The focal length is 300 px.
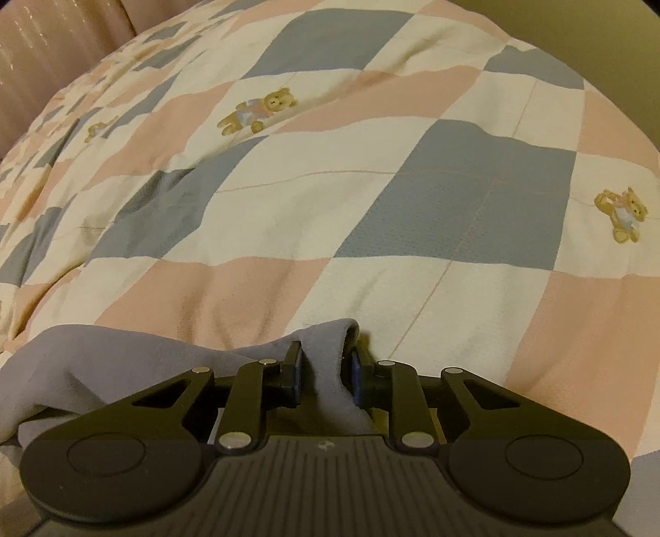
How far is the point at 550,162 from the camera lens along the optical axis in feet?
0.604

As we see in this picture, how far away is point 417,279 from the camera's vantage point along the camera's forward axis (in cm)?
16.2

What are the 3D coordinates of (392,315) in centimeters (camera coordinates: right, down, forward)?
(3.4, 1.7, 15.8)

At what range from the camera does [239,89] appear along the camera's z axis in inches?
10.87

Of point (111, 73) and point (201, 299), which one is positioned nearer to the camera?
point (201, 299)

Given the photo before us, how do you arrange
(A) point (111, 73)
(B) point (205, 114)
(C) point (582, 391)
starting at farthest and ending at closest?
(A) point (111, 73)
(B) point (205, 114)
(C) point (582, 391)

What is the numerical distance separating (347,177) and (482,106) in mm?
149

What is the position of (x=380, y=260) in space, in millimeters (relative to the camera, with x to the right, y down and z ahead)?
(30, -12, 171)

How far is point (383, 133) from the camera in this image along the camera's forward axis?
0.685 feet

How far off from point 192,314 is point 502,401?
172mm

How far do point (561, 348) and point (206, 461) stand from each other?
177 mm

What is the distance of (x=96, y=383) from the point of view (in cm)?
11.1

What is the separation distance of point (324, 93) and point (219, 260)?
18.9 centimetres

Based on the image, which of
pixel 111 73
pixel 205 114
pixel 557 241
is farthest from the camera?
pixel 111 73

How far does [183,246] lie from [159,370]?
0.119 m

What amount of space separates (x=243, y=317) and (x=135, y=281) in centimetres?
9.8

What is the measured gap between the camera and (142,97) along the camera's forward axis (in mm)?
359

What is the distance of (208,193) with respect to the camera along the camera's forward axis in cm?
22.7

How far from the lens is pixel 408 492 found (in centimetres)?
4.2

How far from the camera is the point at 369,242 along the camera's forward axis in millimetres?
176

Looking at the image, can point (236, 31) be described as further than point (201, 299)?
Yes

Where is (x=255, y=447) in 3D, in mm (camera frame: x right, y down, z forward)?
(-15, 33, 55)
